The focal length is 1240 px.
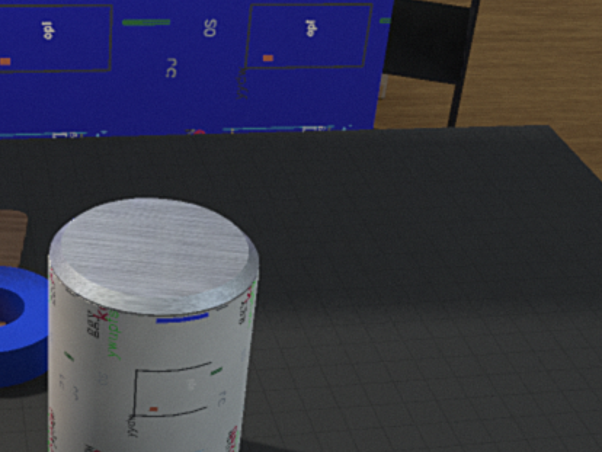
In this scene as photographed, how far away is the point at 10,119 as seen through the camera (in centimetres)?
107.4

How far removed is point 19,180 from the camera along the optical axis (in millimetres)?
682

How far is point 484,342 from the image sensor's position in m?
0.60

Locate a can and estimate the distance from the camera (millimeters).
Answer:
[147,364], 413 millimeters

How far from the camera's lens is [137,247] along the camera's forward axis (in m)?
0.43

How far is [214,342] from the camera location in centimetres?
41.9

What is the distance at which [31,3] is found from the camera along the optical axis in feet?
3.36

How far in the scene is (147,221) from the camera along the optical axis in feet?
1.46
